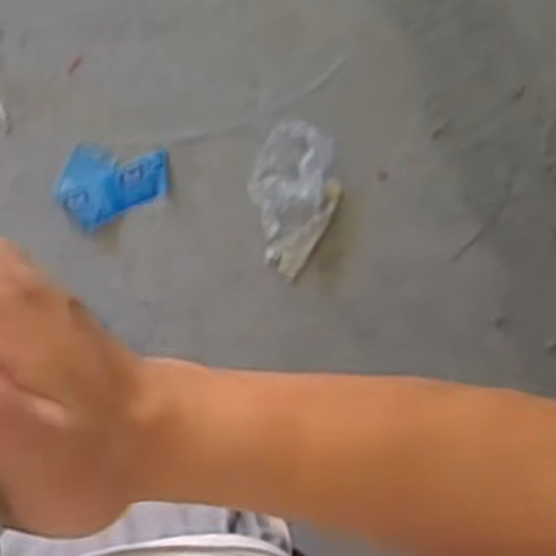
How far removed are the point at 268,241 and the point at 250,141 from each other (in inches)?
5.94

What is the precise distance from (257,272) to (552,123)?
1.742ft

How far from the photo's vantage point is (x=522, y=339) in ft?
5.12

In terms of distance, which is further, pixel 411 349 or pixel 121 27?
pixel 411 349

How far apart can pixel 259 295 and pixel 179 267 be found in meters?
0.13

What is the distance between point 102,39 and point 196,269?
0.37 m

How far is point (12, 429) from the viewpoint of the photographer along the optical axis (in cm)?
24.2

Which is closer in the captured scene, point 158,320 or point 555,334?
point 158,320

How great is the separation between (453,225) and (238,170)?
0.34 metres

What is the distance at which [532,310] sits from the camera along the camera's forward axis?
5.055 feet

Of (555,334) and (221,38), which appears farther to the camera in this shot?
(555,334)

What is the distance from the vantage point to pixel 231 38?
1369 mm

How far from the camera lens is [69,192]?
4.425 feet

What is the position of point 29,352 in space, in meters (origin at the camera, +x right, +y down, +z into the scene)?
(-0.071, 0.021, 0.265)

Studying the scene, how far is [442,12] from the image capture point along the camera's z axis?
1442mm

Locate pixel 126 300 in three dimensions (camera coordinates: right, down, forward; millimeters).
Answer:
(-223, 33, 1369)

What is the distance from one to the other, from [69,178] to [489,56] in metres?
0.68

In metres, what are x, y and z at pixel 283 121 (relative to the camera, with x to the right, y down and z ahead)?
(0.009, -0.231, 1.373)

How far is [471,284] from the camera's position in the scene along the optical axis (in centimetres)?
150.6

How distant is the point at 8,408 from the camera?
0.24 m

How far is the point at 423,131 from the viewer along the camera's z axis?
1434mm
